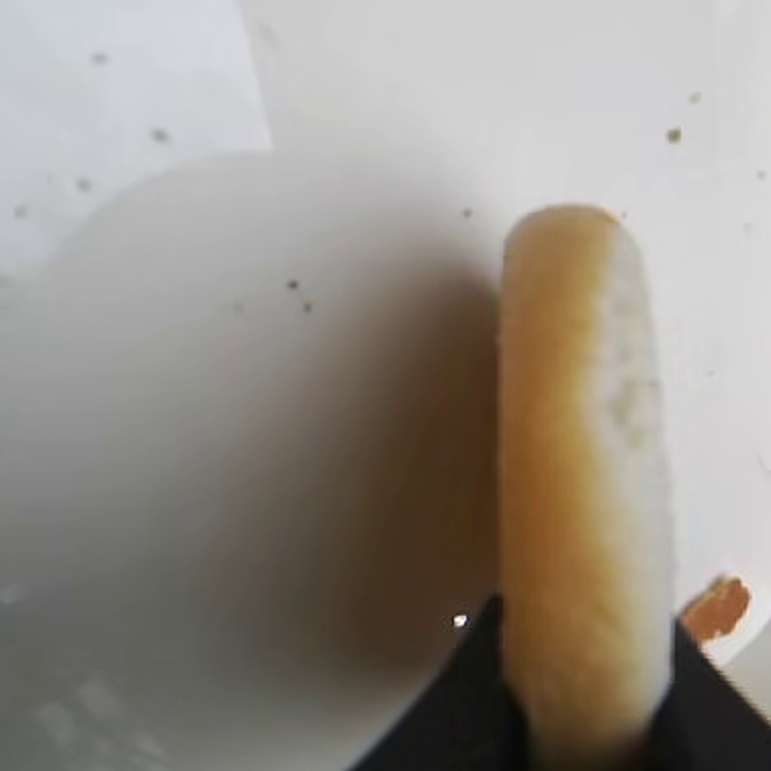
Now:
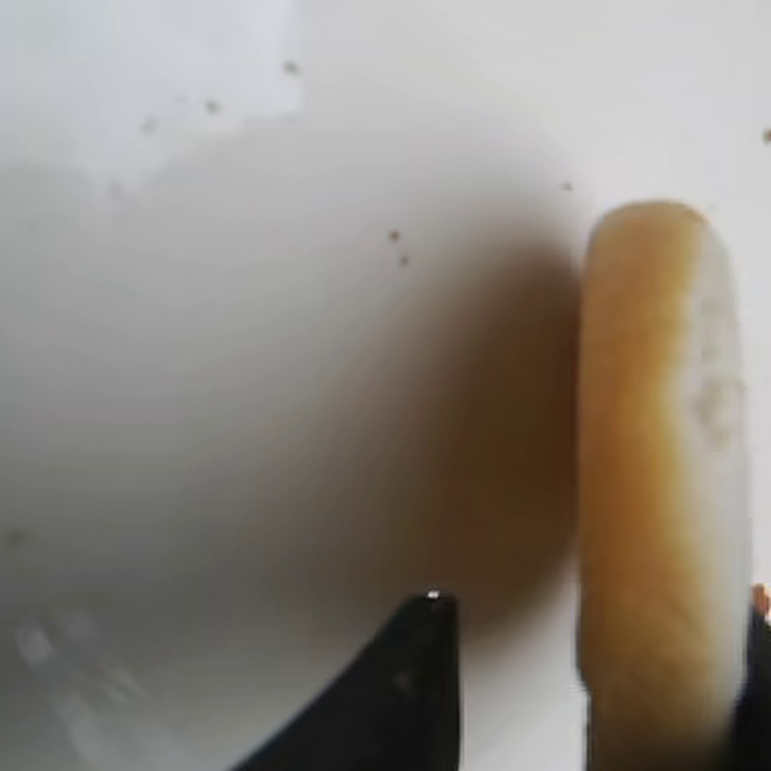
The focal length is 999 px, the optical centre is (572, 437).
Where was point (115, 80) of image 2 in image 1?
out of view
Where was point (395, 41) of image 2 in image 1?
[265, 95]
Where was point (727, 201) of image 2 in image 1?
[639, 205]
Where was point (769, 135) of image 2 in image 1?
[674, 135]
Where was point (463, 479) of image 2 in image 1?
[405, 513]
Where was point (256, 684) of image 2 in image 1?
[219, 742]
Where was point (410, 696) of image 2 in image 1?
on the gripper
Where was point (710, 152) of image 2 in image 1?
[614, 160]
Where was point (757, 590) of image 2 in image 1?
[733, 584]
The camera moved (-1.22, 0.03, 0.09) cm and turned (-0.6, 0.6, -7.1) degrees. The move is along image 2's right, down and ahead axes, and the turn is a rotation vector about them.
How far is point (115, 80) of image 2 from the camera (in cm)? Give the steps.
In image 1: out of view, so can't triangulate
Estimated depth ~ 10.4 cm
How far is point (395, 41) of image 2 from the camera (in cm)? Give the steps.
In image 1: (265, 95)
Lens distortion: small
Corrected for the turn = (265, 95) rotated by (0.6, -0.6, 7.1) degrees = (298, 46)
Disparity in x = 298 - 395 = -97 px
Pixels from centre = 298 - 572 = -274 px
Depth = (focal length * move right - pixels from centre * move ahead) / disparity = (999 * (-1.22) - (-274) * 0.09) / (-97) = (-1218.78 - (-24.66)) / (-97) = -1194.12 / (-97) = 12.3 cm
